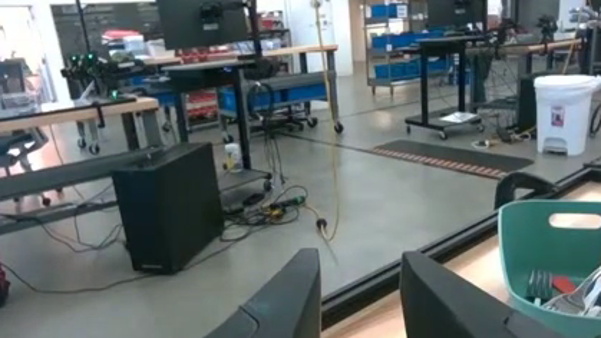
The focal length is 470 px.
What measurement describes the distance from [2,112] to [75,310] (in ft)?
3.671

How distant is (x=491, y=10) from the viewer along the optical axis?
4413 mm

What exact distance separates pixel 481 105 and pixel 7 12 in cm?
471.2

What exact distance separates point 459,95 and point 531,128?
894mm

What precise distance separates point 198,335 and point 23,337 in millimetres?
758

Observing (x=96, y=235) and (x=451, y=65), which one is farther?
(x=451, y=65)

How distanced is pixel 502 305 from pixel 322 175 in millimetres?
3723

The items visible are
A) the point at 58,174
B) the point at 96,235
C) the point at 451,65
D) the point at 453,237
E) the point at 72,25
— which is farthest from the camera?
the point at 451,65

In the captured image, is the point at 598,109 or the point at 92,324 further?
the point at 598,109

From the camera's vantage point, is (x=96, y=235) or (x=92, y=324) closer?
(x=92, y=324)

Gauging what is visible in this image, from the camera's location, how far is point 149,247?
7.717 feet

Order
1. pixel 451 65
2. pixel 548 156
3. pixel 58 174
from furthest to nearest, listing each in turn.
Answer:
pixel 451 65 → pixel 548 156 → pixel 58 174

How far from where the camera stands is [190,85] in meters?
3.266

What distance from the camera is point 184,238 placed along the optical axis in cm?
244.4

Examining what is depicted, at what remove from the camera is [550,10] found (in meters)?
5.047

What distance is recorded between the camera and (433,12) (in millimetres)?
4301

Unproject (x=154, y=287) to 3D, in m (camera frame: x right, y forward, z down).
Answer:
(-0.709, 2.262, 0.578)

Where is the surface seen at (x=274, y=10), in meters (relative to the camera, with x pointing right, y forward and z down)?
(-0.295, 5.538, -1.850)

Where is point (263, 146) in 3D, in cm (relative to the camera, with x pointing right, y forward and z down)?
(-35.0, 447.3, -20.6)

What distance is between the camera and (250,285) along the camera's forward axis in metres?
2.196

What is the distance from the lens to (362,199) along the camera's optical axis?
316.9 cm

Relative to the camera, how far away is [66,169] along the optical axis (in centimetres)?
247.1

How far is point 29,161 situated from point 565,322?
10.339ft
